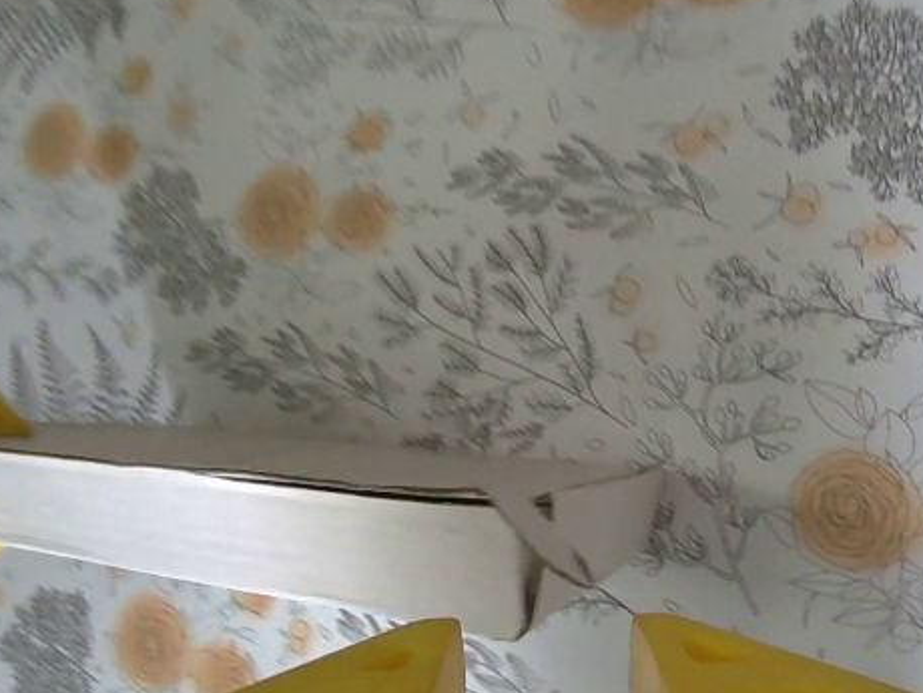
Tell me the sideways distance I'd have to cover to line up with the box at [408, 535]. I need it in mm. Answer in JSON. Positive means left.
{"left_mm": 27}
